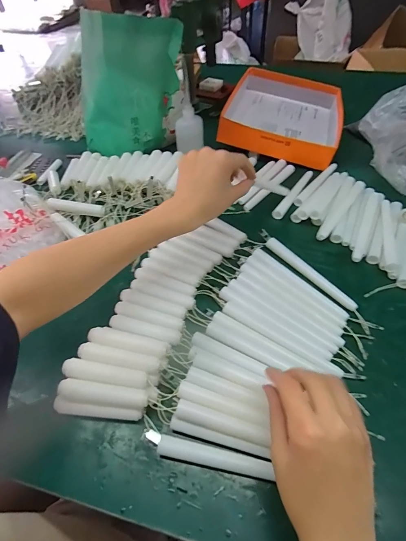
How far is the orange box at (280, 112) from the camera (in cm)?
67.8
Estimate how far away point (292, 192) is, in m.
0.543
